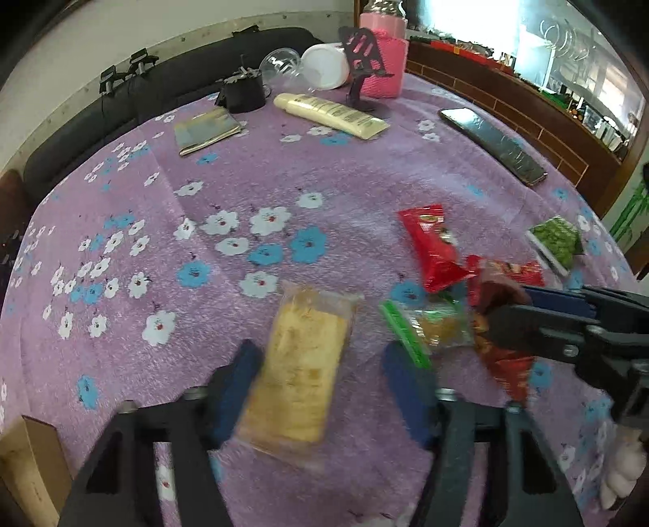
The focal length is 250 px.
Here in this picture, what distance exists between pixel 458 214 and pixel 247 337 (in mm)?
171

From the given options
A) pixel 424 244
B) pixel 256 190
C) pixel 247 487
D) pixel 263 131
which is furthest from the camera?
pixel 263 131

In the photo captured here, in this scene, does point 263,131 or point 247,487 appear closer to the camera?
point 247,487

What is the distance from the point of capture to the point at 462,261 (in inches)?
5.74

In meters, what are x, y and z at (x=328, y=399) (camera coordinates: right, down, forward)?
(0.003, 0.053, 0.102)

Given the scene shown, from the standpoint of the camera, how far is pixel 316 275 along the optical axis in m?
0.143

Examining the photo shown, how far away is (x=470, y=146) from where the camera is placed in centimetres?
21.8

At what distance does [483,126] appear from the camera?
236 mm

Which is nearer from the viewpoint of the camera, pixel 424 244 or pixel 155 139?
pixel 424 244

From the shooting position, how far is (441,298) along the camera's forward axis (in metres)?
0.134

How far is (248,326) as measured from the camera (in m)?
0.127

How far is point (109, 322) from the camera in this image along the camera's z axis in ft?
0.413

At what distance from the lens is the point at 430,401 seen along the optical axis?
7.0 cm

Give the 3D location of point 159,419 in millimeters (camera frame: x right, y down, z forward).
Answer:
(-55, 48, 61)

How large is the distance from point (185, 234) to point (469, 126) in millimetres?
341

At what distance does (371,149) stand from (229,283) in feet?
0.579

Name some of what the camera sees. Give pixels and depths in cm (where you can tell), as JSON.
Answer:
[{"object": "small clear packet", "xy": [430, 328]}, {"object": "purple cloth", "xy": [365, 183], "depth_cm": 18.4}, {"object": "yellow cracker packet", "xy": [302, 377], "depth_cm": 10.6}]

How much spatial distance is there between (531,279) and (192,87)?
1.321 metres
